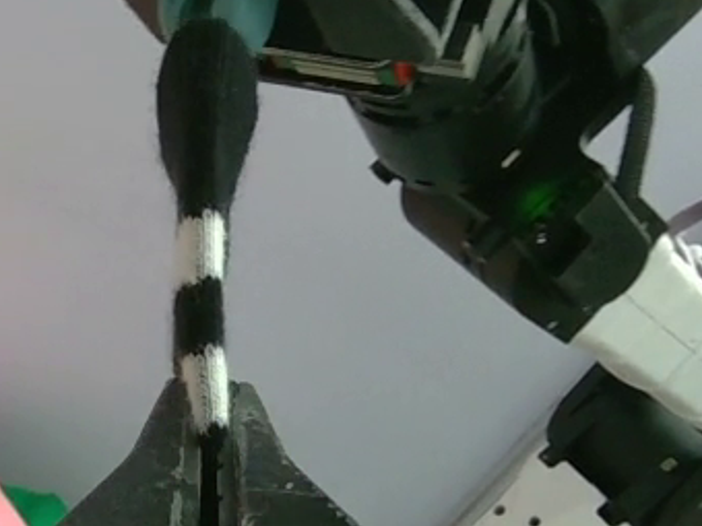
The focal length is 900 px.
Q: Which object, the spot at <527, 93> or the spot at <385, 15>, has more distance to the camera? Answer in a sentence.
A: That's the spot at <527, 93>.
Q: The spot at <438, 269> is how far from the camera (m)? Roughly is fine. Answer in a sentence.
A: Its depth is about 0.80 metres.
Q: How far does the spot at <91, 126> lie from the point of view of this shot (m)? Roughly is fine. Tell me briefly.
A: About 0.67 metres.
